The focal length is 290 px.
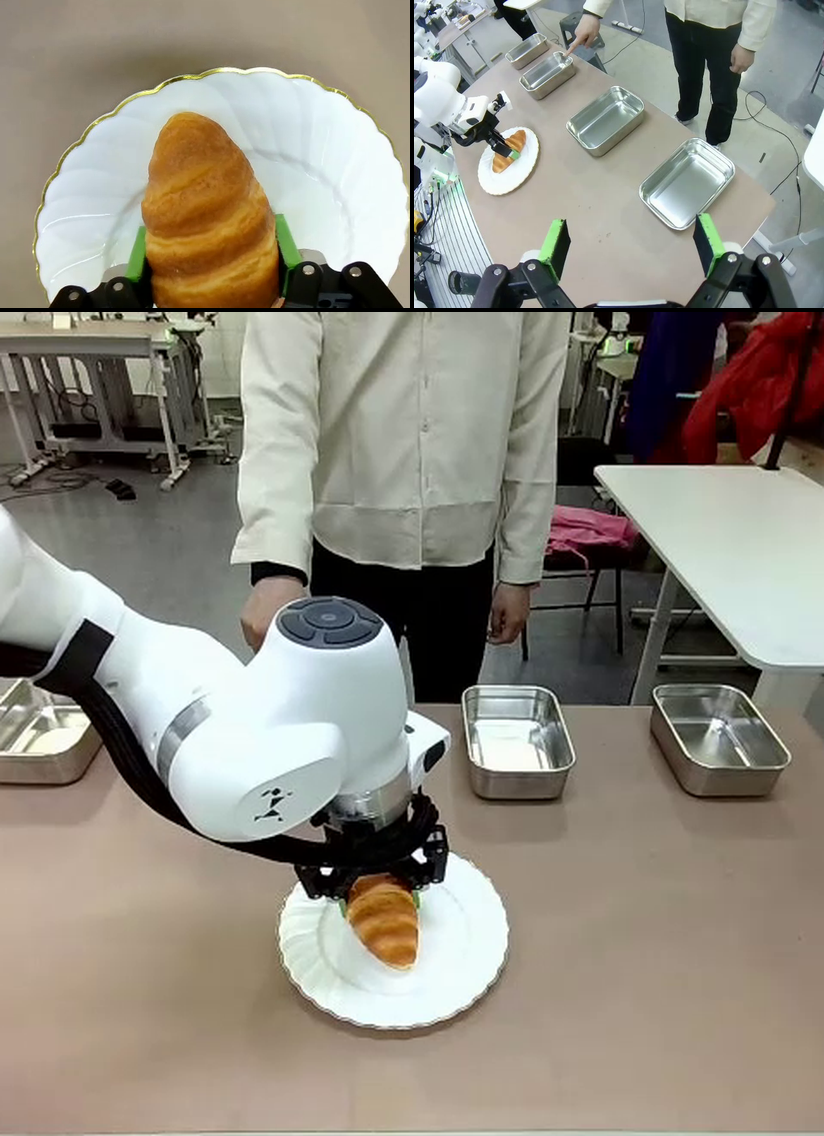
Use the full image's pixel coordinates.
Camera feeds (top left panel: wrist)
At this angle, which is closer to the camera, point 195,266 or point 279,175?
point 195,266

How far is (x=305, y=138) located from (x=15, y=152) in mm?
147

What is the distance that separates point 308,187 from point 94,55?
4.81 inches

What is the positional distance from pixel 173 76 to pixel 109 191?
61 mm

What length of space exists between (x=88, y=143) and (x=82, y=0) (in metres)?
0.068

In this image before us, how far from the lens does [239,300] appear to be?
0.105 meters

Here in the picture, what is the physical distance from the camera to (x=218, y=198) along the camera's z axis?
10.9cm

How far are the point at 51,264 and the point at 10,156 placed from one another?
6.4 centimetres

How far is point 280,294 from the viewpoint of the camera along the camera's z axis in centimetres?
11.0

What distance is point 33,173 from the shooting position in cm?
13.6

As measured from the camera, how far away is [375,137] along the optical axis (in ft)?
0.444

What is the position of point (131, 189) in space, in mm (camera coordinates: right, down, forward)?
(-34, 17, 133)

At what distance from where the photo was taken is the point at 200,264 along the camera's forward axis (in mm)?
105

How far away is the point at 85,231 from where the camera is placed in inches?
5.35

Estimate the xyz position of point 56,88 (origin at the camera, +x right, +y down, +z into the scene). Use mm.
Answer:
(-71, -32, 126)

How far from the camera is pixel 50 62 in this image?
4.84 inches

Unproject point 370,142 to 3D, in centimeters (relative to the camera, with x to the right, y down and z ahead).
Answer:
(8.6, -0.6, 13.6)

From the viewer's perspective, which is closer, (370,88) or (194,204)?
(194,204)

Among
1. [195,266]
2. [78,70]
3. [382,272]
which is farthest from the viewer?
[382,272]

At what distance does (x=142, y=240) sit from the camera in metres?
0.125

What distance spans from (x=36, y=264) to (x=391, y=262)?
0.753 feet

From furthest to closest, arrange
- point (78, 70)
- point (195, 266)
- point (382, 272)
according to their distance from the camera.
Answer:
point (382, 272), point (78, 70), point (195, 266)
